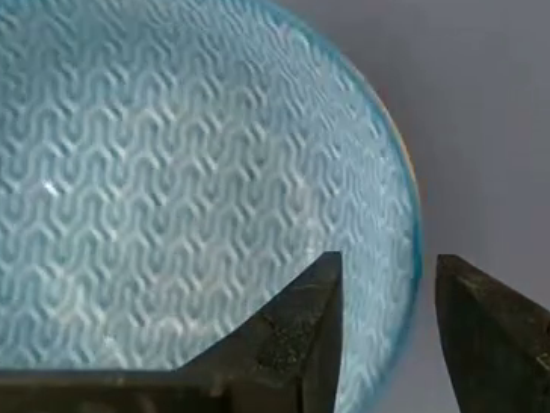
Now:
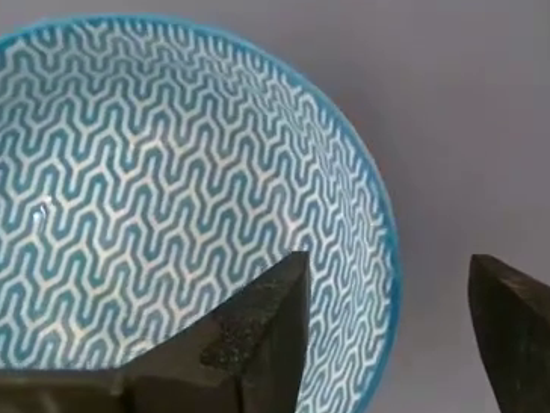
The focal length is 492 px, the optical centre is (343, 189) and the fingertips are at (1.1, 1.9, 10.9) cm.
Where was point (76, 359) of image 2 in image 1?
[102, 341]
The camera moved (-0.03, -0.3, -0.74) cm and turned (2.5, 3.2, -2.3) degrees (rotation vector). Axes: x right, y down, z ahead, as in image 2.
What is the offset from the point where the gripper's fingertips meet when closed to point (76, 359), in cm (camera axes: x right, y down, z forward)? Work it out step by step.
In image 1: (102, 341)
Lens distortion: small, but the point shifts too little to triangulate reliably
Depth by eye ≈ 12.0 cm
Right of the camera = (x - centre x) × depth / focal length = (76 - 343) × 12.0 / 492 = -6.5 cm
Down from the camera = (y - centre y) × depth / focal length = (359 - 189) × 12.0 / 492 = 4.1 cm
Offset = (right, down, depth) - fingertips = (-6.5, 4.1, 12.0) - (1.1, 1.9, 10.9) = (-7.6, 2.2, 1.1) cm
If I closed now, would that point be between the fingertips? no
